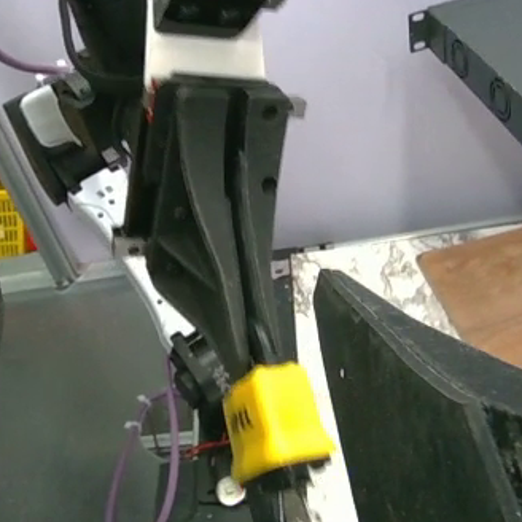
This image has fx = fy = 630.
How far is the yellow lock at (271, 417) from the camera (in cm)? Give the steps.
Actual size ≈ 3.5 cm
Endpoints: (257, 366), (284, 464)
Apparent size = √((284 − 257)² + (464 − 366)²) = 102 px
Depth = focal length × actual size / apparent size = 630 × 3.5 / 102 = 21.6 cm
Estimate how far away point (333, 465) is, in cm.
61.3
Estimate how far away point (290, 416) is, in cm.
22.1
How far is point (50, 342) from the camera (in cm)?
84.5
